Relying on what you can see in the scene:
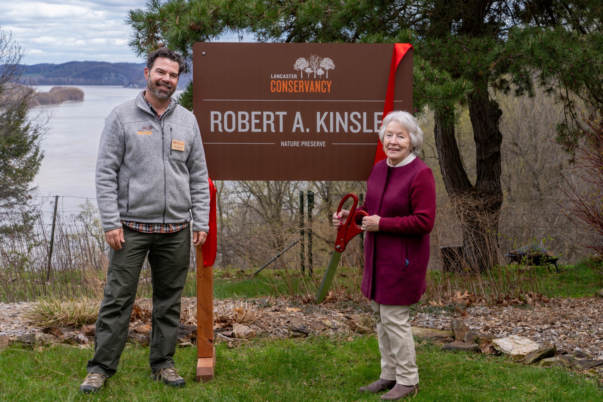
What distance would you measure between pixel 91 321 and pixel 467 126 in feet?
66.0

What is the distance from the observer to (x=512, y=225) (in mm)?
9188

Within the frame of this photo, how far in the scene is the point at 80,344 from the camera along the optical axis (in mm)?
4785

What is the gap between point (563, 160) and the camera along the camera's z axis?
63.1ft

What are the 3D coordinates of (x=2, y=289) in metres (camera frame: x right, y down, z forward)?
(-4.14, 1.22, 7.46)

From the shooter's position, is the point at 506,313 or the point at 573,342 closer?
the point at 573,342

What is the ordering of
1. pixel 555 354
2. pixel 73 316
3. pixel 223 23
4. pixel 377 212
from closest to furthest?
pixel 377 212 < pixel 555 354 < pixel 73 316 < pixel 223 23

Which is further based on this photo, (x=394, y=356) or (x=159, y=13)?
(x=159, y=13)

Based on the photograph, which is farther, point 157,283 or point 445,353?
point 445,353

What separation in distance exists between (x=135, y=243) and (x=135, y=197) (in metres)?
0.30

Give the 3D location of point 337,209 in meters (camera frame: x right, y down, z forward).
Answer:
(0.29, 0.07, 4.34)

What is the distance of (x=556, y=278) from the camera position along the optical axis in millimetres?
9055

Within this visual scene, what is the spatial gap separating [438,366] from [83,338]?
10.1ft

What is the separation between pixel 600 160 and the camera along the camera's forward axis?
550 cm

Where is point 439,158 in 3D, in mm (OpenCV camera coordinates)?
(2438, -759, 9539)

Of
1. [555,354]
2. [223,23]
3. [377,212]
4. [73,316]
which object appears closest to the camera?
[377,212]

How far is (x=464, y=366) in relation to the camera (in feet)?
13.6

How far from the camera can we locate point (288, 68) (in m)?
4.67

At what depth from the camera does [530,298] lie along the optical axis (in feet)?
20.6

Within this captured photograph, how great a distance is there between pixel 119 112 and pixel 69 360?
6.87ft

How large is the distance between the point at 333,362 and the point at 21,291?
5.13 metres

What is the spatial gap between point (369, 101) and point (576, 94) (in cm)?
422

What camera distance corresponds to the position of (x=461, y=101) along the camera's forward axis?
6.23m
